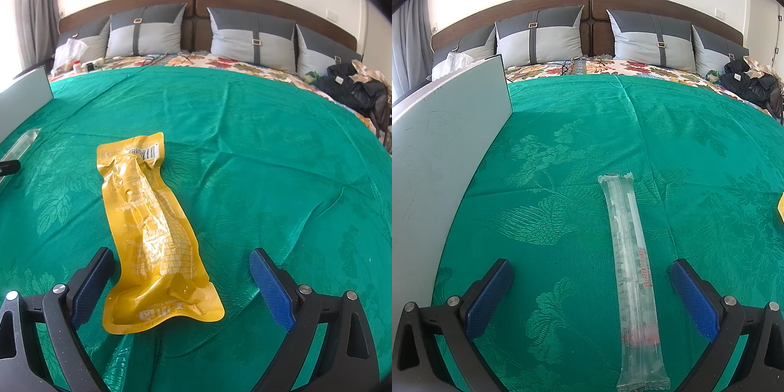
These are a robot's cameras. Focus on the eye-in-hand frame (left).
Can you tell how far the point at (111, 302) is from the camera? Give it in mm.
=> 85 millimetres.
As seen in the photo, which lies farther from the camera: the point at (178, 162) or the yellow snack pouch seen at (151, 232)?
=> The point at (178, 162).
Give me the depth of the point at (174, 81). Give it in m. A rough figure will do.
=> 0.33 metres.
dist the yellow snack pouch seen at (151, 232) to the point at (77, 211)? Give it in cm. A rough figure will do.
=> 8 centimetres.
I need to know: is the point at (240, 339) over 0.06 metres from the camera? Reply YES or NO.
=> YES.
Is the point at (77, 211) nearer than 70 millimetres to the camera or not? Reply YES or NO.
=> NO.
